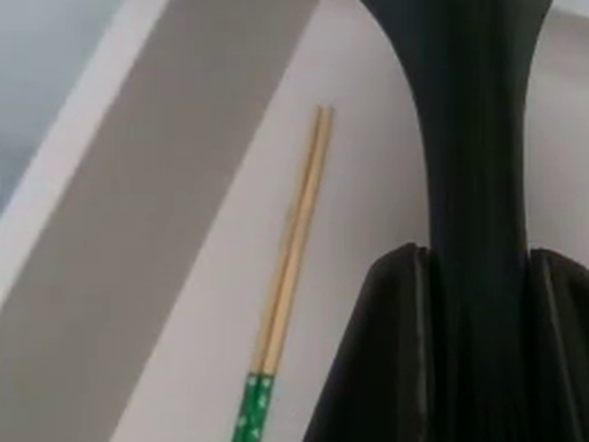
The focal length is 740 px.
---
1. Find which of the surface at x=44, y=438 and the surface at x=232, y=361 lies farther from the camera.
The surface at x=232, y=361
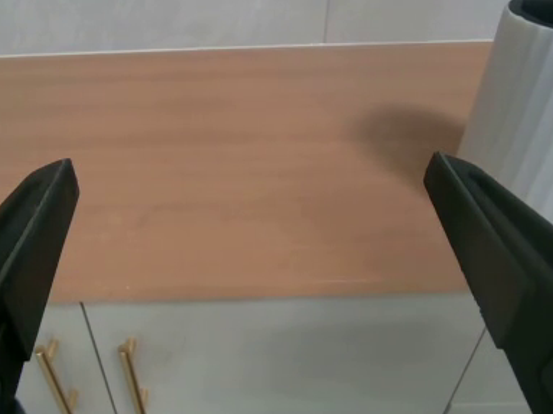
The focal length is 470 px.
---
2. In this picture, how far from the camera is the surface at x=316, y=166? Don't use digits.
Five hundred fifty-six millimetres
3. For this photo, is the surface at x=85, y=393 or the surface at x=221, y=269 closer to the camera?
The surface at x=221, y=269
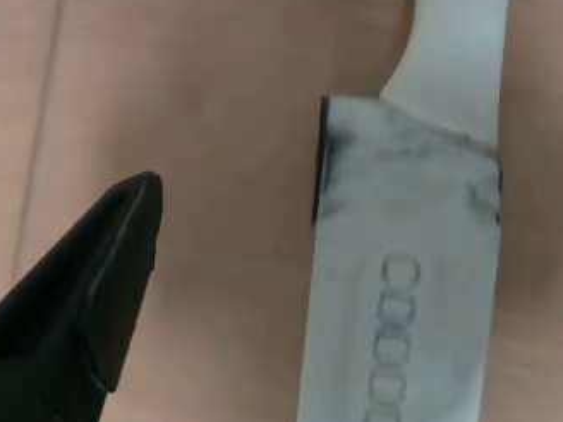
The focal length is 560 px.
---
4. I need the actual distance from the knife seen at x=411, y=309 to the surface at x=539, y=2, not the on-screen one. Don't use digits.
Ninety-four millimetres
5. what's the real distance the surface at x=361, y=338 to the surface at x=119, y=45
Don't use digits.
One hundred two millimetres
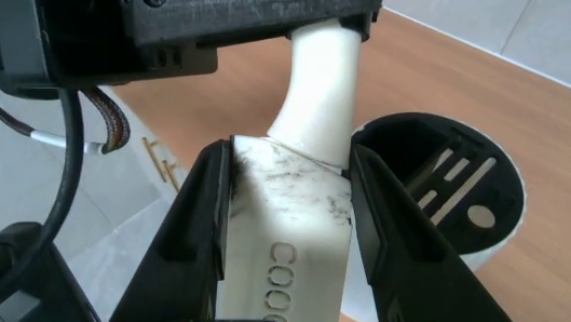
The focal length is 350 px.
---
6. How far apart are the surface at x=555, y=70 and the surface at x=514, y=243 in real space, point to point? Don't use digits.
Three hundred sixty-five millimetres
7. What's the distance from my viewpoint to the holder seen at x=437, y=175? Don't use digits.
Three hundred nine millimetres
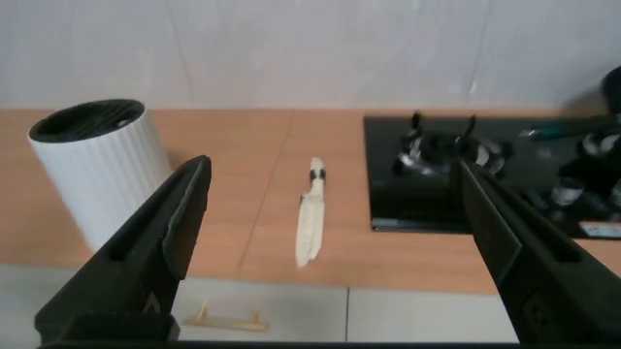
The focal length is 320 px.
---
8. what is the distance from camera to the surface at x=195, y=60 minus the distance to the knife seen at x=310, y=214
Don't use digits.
Three hundred sixty-seven millimetres
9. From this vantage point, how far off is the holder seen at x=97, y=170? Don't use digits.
Three hundred ninety-six millimetres
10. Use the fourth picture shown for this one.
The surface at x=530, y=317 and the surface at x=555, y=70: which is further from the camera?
The surface at x=555, y=70
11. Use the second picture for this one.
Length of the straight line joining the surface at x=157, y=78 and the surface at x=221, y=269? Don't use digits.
Four hundred fifty-six millimetres
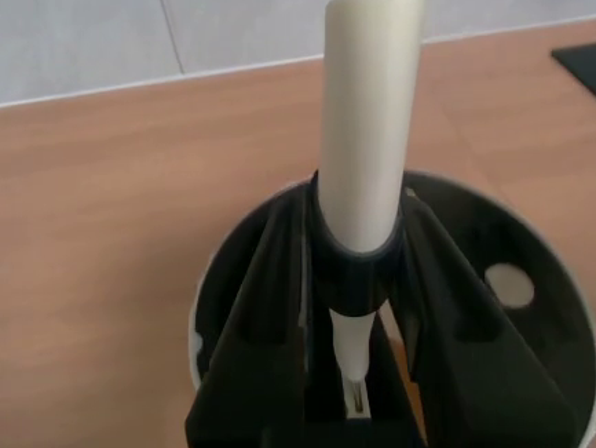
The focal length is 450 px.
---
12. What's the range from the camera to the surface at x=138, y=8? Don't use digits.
Five hundred fifty millimetres
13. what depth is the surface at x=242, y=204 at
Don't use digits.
Four hundred fifty millimetres
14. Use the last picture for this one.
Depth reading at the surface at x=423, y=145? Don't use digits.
Five hundred one millimetres
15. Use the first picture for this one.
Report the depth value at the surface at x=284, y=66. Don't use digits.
Four hundred seventy-three millimetres
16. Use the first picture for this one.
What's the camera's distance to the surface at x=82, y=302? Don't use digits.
Three hundred forty-seven millimetres
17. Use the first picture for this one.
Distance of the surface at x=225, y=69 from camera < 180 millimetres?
No
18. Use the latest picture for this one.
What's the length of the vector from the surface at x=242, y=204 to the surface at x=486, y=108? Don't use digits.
Three hundred thirty millimetres
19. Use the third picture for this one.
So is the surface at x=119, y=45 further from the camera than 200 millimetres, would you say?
No
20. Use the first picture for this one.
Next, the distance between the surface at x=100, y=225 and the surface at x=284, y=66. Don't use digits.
One hundred eighty-one millimetres
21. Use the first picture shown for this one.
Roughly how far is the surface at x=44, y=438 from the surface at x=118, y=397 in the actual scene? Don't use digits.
Fifty-eight millimetres
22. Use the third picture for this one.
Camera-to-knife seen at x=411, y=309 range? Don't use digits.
One hundred thirty-four millimetres
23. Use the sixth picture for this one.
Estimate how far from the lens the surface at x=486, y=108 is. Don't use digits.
Five hundred forty-nine millimetres
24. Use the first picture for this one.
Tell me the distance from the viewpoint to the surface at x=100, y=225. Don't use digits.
Three hundred forty-two millimetres
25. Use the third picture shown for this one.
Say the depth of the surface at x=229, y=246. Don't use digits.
One hundred fifty-two millimetres
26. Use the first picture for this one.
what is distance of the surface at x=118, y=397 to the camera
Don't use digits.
Four hundred five millimetres
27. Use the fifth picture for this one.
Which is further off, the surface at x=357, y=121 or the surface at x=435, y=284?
The surface at x=357, y=121
